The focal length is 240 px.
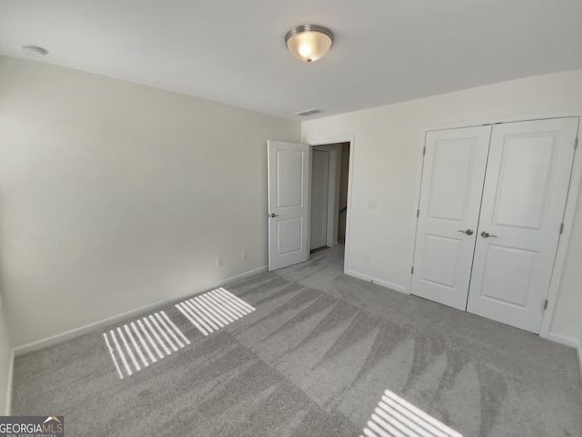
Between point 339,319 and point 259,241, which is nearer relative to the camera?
point 339,319

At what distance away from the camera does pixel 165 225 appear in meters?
2.65

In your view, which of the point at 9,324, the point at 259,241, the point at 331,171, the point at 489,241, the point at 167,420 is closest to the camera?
the point at 167,420

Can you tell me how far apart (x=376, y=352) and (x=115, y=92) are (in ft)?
10.9

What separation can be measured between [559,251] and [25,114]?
15.1ft

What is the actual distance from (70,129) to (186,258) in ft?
5.32

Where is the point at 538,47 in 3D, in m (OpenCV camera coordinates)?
(1.70, -1.17, 1.63)

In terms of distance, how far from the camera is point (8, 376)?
1.68 metres

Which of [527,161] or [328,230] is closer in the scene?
[527,161]

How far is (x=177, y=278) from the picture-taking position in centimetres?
282

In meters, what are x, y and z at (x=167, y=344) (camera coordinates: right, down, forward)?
(-1.11, 1.13, 2.14)

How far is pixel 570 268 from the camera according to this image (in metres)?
2.10

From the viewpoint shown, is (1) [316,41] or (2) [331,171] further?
(2) [331,171]

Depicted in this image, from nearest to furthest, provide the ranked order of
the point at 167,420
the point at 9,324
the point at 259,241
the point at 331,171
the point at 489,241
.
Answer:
the point at 167,420
the point at 9,324
the point at 489,241
the point at 259,241
the point at 331,171

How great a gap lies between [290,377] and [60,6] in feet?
8.82

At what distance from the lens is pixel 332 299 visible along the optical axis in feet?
9.62

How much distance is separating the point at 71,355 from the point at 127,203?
1.36 m

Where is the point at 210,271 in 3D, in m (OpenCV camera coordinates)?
(-1.06, 0.69, 3.11)

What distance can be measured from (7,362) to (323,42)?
124 inches

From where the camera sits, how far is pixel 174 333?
7.50 ft

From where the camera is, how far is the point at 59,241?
2.06 m

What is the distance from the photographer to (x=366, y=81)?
2.22 metres

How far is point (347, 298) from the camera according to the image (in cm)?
296
